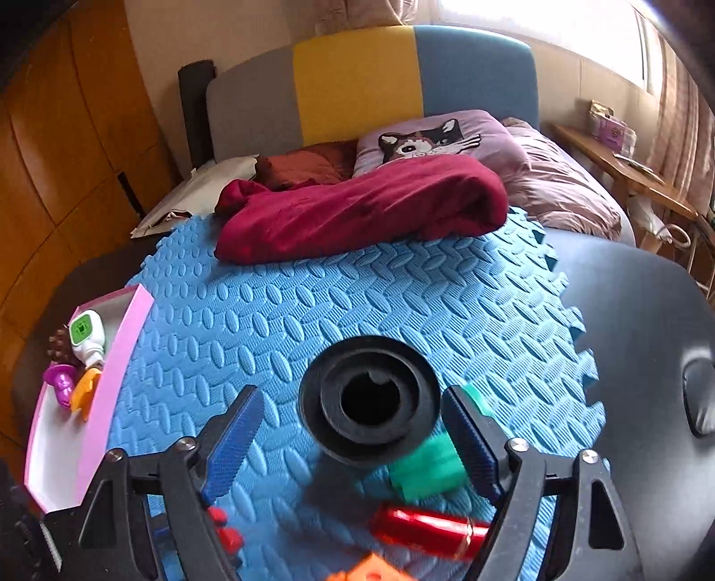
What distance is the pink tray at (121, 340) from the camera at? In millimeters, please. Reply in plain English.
Around 210 millimeters.
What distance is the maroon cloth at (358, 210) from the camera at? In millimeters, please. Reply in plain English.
Around 252 millimeters.
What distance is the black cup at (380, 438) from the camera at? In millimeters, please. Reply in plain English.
Around 96 millimeters.
